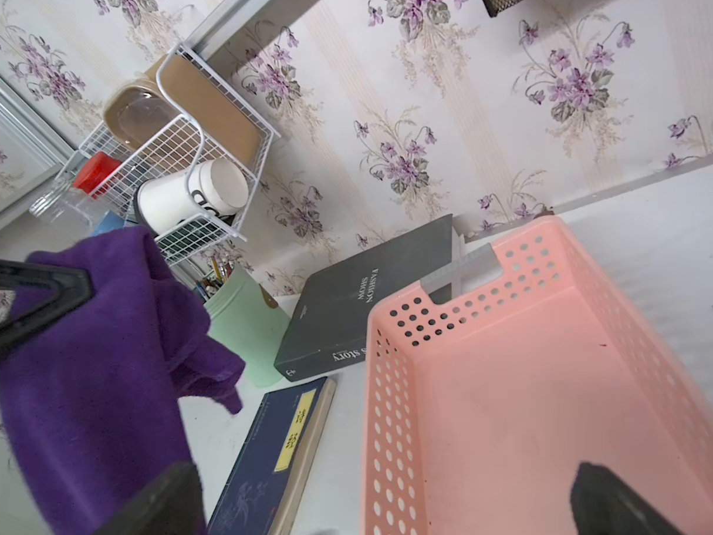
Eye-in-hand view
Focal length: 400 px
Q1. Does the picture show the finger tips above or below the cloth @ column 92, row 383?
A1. The finger tips appear below the cloth @ column 92, row 383 in the picture.

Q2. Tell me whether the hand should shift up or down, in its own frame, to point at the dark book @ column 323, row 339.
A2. For pointing at the dark book @ column 323, row 339, the required vertical shift in the gripper's frame is down.

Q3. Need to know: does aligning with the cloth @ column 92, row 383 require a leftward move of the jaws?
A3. Yes.

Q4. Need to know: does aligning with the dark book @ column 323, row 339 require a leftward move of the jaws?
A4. Yes.

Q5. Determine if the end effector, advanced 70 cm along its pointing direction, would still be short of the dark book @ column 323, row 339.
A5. No.

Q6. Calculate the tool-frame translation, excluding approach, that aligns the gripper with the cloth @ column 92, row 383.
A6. Aligning the claw with the cloth @ column 92, row 383 in the gripper frame takes 14.4 cm left and 5.1 cm down.

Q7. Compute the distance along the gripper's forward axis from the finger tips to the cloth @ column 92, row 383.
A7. The cloth @ column 92, row 383 lies ahead of the gripper tips, along the gripper axis, by 8.6 cm.

